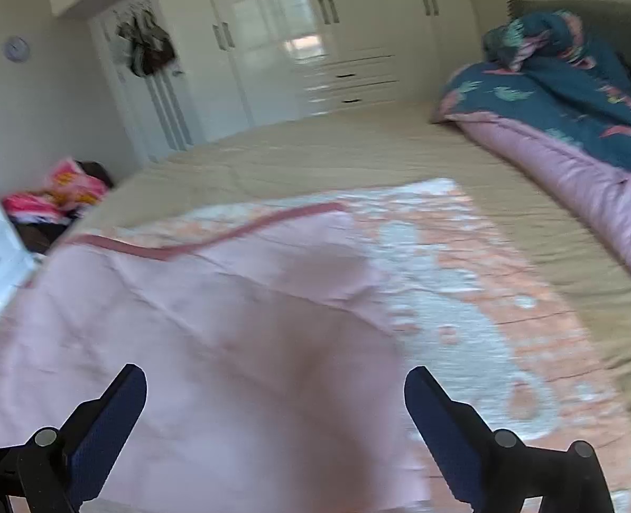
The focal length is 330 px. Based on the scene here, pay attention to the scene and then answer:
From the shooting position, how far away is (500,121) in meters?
0.645

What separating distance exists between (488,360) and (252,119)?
250.0 cm

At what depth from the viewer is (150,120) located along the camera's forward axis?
2.805 meters

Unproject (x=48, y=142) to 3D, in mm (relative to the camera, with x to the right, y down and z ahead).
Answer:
(-1965, -928, 1717)

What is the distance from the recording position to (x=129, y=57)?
2.312 meters

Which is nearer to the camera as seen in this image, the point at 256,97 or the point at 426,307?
the point at 426,307

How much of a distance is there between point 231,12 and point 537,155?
235.4 centimetres

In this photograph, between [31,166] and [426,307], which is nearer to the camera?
[426,307]

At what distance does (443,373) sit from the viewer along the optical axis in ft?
0.895

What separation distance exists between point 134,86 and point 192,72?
0.983 meters

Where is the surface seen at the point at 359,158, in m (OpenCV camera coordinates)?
(0.122, -0.261, 0.839)

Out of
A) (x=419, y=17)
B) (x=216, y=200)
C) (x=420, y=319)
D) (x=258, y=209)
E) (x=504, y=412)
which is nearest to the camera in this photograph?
(x=504, y=412)

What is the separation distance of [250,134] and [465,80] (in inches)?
39.30

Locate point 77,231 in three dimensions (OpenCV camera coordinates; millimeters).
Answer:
(-805, -100, 891)

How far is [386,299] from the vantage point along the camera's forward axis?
37.5 cm

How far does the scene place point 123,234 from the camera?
0.674 m

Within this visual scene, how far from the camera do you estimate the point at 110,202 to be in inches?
41.97

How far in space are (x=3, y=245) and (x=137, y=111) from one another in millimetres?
2229

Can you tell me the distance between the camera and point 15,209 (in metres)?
1.191

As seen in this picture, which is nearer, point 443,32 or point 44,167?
point 44,167

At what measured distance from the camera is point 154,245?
0.605 meters

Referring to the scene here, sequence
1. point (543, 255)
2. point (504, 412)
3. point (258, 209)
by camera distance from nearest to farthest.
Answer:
point (504, 412), point (543, 255), point (258, 209)

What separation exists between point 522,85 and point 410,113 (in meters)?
0.608
